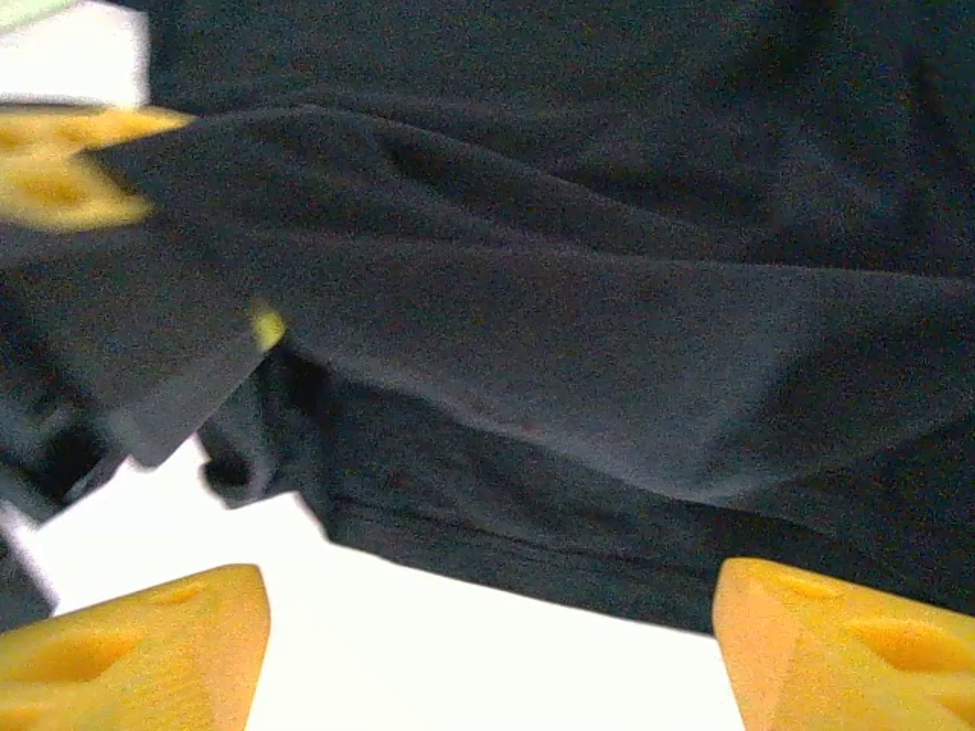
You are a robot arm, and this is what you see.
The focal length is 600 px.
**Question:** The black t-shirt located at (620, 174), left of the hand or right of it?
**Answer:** Right.

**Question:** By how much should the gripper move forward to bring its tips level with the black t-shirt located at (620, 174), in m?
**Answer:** 0.20 m.

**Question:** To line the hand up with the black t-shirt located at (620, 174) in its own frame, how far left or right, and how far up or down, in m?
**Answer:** Right: 0.06 m, up: 0.03 m.

